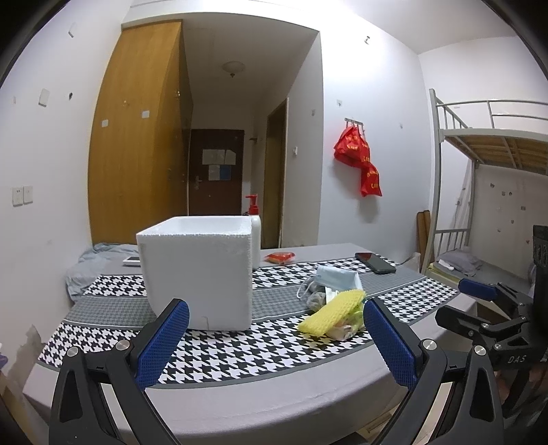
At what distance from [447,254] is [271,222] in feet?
7.840

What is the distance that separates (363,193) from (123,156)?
193.5 cm

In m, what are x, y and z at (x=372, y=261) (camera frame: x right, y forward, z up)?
(0.310, 0.624, -0.073)

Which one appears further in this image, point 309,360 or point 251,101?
point 251,101

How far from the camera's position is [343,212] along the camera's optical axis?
5.556ft

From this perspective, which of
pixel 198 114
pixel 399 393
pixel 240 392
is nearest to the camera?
pixel 240 392

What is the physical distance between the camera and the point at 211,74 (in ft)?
7.194

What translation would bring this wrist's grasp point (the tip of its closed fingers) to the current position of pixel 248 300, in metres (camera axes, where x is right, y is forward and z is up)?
(-0.042, 0.182, -0.060)

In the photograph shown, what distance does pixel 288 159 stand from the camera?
7.136ft

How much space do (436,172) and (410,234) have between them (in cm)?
110.2

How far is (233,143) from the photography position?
12.218 feet

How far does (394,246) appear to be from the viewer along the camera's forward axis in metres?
2.007

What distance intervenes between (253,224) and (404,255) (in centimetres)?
220.1

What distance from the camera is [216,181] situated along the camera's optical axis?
3.810m

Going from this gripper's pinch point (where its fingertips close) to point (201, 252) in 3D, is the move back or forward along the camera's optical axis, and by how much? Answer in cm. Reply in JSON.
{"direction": "forward", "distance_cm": 15.4}

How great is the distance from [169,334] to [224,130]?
13.818 feet

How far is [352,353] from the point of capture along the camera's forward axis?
0.264 m

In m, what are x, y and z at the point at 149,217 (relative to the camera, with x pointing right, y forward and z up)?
(-0.925, 1.347, 0.150)

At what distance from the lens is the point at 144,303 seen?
35.9 cm

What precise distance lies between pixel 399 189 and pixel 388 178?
8.19 inches

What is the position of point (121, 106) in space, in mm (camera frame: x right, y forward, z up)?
(-1162, 1033, 998)

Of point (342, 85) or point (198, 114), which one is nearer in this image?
point (342, 85)

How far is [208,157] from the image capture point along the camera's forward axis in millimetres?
3654

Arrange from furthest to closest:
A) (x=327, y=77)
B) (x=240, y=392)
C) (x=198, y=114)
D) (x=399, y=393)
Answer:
(x=198, y=114)
(x=327, y=77)
(x=399, y=393)
(x=240, y=392)

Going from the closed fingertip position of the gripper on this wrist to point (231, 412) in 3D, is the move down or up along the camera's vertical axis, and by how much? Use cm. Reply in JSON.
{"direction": "down", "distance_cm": 15.5}

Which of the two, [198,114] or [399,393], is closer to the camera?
[399,393]

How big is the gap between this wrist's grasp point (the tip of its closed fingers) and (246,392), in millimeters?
167
